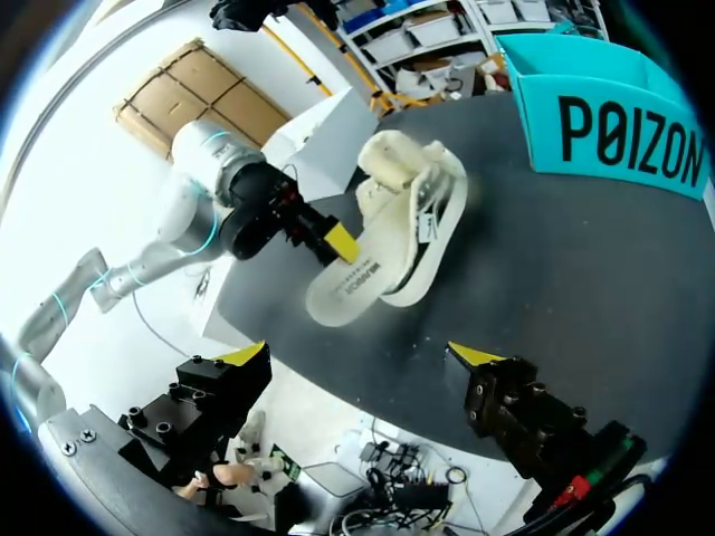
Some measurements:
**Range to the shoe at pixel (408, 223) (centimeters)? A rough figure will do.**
26

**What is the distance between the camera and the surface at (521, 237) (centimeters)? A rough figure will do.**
24

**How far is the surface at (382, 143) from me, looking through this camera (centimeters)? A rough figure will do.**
27

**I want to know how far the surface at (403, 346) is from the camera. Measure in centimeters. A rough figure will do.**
27

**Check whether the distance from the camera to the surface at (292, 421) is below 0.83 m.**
Nope.

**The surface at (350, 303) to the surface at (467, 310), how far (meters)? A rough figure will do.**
0.13

